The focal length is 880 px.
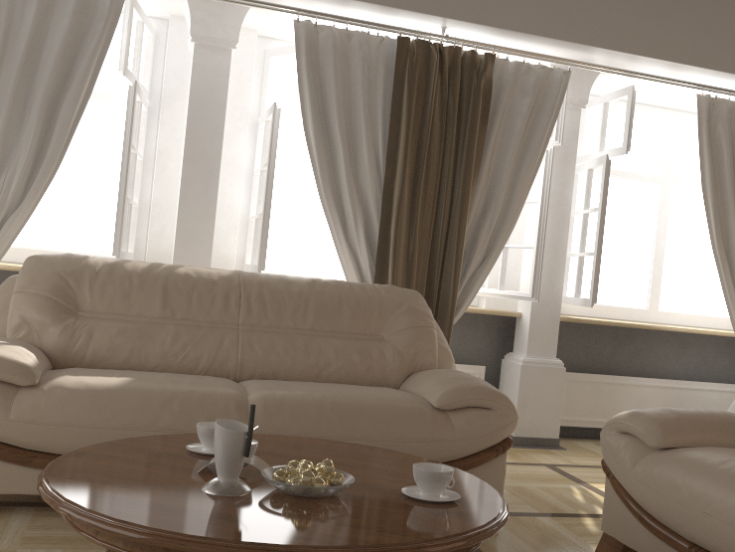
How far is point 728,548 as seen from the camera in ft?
8.01

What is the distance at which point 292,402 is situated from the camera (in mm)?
3237

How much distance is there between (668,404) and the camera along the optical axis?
5.84 m

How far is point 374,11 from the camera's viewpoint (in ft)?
15.1

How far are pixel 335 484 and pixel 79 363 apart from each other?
5.74ft

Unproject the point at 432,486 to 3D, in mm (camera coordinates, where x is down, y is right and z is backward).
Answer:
(519, 161, -2160)

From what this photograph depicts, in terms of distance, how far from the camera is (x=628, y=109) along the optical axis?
522 cm

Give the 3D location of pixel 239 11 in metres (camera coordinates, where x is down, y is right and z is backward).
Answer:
(-1.42, -0.68, -4.79)

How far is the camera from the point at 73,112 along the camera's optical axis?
169 inches

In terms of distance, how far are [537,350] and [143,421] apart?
9.49ft

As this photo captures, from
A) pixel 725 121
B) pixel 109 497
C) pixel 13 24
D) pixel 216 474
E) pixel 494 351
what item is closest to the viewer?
pixel 109 497

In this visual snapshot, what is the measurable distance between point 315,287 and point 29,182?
60.1 inches

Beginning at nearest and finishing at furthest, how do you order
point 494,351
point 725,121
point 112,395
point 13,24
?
point 112,395
point 13,24
point 725,121
point 494,351

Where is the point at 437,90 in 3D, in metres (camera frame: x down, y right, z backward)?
(-0.99, 0.37, -4.69)

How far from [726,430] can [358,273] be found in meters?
2.18

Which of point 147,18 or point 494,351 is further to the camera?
point 494,351

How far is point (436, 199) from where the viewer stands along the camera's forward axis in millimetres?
4722

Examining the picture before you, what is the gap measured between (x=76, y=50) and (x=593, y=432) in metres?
3.90

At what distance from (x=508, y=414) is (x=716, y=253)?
2.50 meters

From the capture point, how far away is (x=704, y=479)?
261cm

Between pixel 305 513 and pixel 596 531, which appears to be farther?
pixel 596 531

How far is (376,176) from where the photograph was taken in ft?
15.3

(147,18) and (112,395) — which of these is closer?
(112,395)
